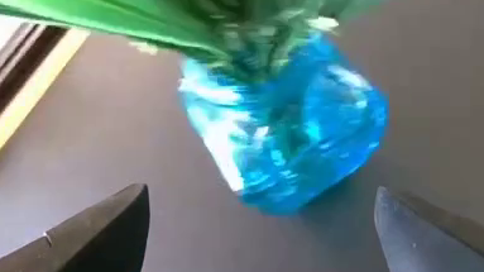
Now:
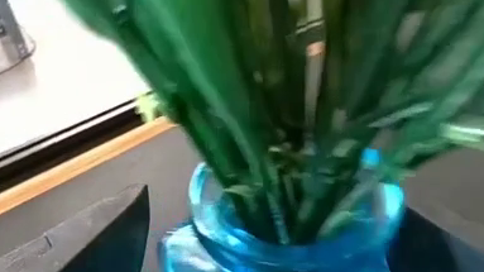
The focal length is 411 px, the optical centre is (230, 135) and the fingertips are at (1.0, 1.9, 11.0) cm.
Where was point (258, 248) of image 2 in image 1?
[246, 92]
